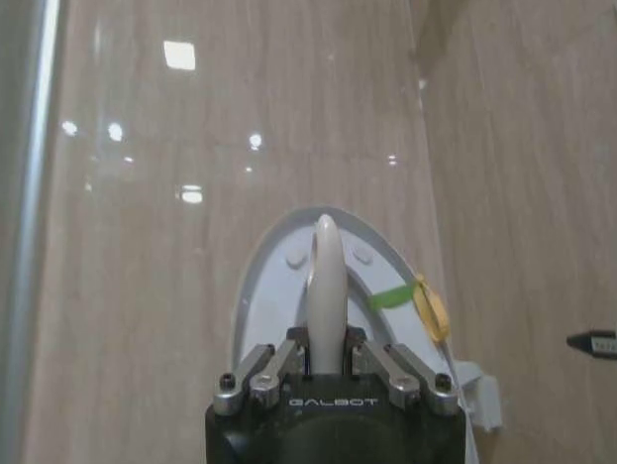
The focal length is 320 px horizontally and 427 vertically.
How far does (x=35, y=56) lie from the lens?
0.786 meters

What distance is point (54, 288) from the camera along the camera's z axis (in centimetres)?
70.2

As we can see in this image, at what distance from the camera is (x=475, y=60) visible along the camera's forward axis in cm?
91.3

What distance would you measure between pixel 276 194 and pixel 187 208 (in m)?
0.238

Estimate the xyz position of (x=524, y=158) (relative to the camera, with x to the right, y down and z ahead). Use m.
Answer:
(0.519, -0.133, 0.762)

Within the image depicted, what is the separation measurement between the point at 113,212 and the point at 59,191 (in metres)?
0.118

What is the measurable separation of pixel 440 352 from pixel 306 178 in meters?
0.539

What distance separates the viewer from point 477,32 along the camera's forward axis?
905 mm

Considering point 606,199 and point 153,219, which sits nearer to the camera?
point 606,199

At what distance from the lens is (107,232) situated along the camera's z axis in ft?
2.496

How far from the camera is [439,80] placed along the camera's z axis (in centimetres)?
106.6

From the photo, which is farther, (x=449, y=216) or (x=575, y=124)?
(x=449, y=216)

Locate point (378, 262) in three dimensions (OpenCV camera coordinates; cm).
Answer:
(13.5, 4.4, 61.9)

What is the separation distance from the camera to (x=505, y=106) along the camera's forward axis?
32.20 inches

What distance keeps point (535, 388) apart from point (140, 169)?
102.8cm

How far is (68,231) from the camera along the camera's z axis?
0.737m

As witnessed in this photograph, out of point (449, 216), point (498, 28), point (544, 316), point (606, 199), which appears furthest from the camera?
point (449, 216)
